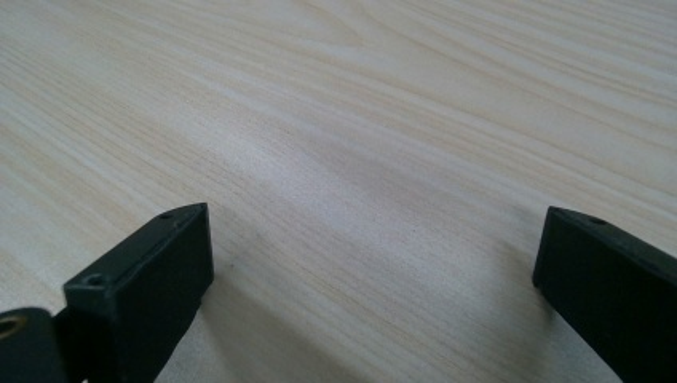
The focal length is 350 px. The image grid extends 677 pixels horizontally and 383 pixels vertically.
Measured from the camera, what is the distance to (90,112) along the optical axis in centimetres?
12.7

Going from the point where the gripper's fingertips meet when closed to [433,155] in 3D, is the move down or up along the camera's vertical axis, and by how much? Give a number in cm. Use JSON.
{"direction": "up", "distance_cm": 1.9}

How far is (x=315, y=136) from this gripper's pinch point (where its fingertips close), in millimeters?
32

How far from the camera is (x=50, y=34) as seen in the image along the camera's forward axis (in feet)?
0.480

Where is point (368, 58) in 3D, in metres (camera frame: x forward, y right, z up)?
(0.139, 0.012, 0.053)

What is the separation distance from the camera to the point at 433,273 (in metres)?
0.101

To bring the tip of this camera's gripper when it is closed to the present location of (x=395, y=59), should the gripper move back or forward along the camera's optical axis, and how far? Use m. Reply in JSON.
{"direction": "forward", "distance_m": 0.027}

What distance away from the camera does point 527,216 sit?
0.357 ft

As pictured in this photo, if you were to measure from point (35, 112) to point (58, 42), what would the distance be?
38 mm

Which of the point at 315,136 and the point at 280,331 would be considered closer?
the point at 280,331

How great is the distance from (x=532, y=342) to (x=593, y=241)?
0.040 m

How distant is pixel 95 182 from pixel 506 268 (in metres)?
0.133

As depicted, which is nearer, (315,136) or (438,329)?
(438,329)

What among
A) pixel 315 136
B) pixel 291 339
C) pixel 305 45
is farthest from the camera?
pixel 305 45

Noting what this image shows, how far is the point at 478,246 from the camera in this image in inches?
4.12

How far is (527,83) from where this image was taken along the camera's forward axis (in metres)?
0.133

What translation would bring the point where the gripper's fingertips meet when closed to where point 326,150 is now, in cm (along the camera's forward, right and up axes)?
(0.7, -1.3, 2.0)

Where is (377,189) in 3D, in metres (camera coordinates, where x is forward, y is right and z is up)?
(0.113, 0.013, 0.001)

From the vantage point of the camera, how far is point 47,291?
0.321 ft

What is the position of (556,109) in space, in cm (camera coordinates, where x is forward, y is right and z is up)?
(12.7, 8.1, 3.0)

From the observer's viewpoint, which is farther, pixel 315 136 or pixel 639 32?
pixel 639 32

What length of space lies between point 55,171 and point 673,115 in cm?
21.8

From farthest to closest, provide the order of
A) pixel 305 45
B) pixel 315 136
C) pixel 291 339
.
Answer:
pixel 305 45, pixel 315 136, pixel 291 339

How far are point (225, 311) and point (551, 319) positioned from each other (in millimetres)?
90

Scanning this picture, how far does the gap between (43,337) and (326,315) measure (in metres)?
0.064

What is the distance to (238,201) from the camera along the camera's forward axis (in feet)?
0.364

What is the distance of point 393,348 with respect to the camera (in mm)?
92
